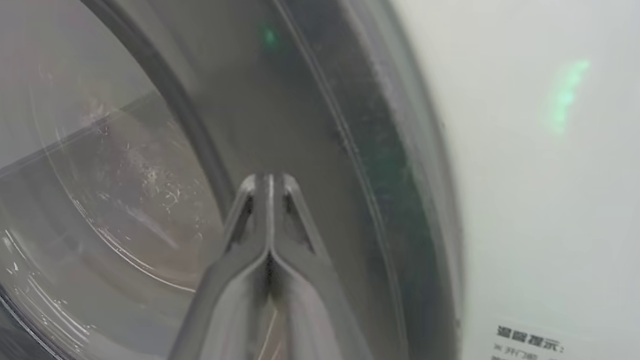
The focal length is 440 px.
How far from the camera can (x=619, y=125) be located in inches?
3.82

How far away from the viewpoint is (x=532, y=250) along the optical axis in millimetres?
111

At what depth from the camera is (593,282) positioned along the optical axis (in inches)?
4.26

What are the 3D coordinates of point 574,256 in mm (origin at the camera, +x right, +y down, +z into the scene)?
(56, 17, 108)

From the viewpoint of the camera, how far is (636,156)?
96mm

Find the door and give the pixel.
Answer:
(40,138)

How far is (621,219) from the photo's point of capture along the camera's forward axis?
3.96 inches

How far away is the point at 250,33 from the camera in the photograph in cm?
10.3

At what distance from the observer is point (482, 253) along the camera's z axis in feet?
0.385

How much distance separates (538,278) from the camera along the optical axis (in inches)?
4.45
